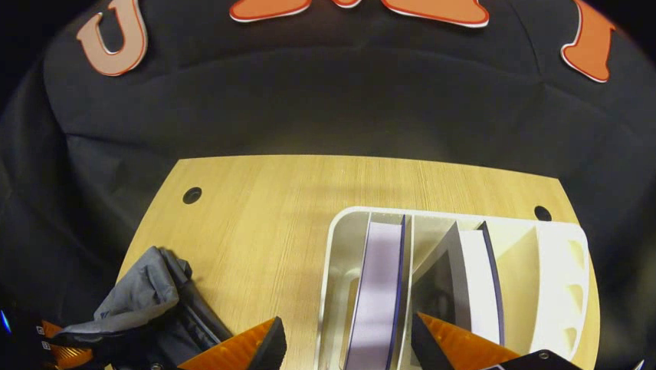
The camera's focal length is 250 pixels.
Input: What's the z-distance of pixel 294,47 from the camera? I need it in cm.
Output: 32.3cm
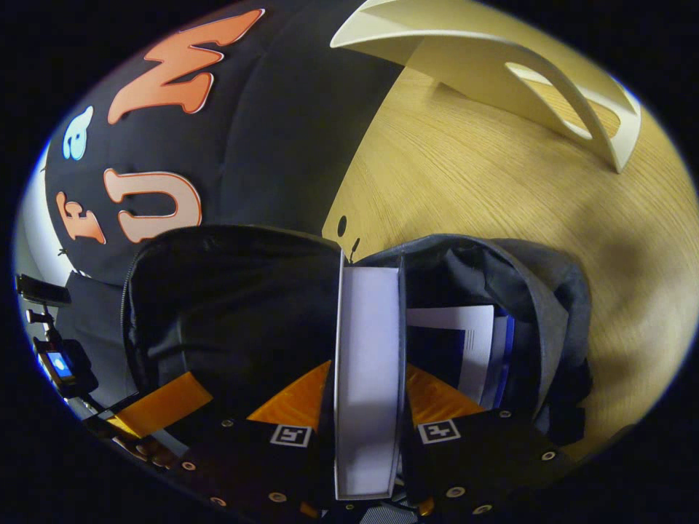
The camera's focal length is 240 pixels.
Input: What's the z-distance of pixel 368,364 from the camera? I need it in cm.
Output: 10.4cm
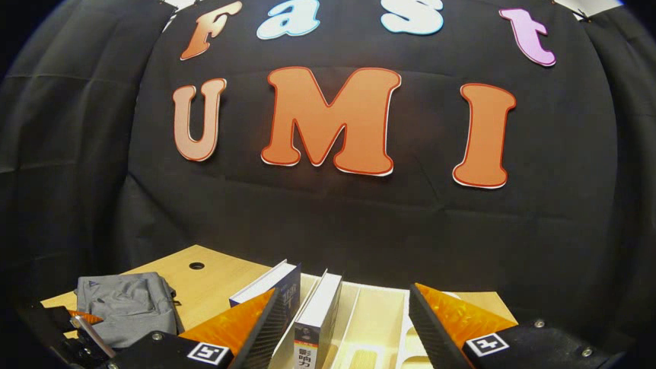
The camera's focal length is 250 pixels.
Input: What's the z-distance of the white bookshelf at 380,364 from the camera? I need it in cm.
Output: 31.6cm
